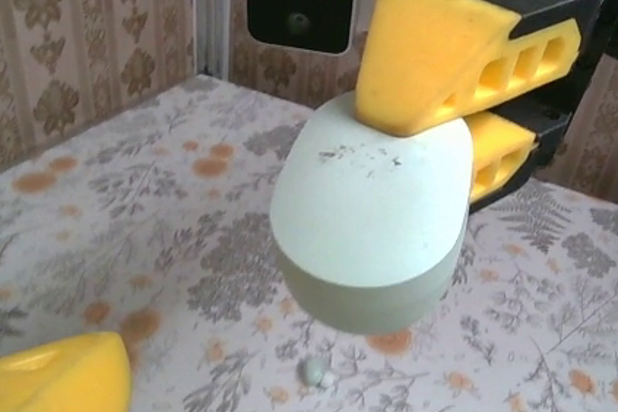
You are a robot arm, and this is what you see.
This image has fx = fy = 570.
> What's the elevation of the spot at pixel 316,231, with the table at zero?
It's 301 mm up.
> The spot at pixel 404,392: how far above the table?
Its height is 0 mm.
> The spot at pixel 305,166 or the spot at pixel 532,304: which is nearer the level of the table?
It's the spot at pixel 532,304.
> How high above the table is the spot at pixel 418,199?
Its height is 307 mm.
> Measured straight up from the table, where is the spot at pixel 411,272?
Its height is 299 mm.
